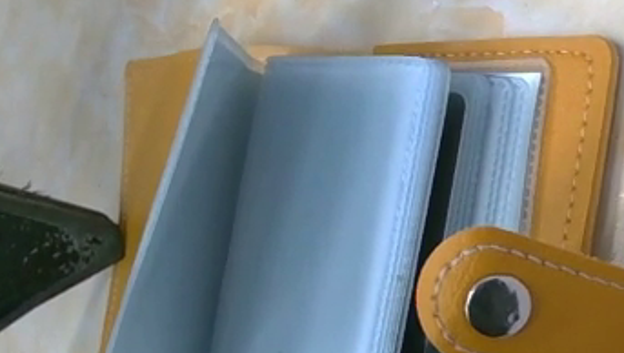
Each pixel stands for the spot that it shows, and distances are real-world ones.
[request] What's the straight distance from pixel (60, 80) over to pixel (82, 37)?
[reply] 18 millimetres
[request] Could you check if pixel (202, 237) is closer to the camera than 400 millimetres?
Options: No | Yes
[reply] Yes
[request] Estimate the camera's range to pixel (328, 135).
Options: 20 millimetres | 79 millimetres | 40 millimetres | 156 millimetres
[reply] 156 millimetres
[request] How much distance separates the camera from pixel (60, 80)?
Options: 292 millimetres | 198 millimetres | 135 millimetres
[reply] 292 millimetres
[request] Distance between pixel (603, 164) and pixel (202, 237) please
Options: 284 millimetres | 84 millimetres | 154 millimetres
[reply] 84 millimetres
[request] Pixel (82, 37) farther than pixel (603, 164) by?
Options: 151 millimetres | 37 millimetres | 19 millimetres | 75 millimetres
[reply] 151 millimetres
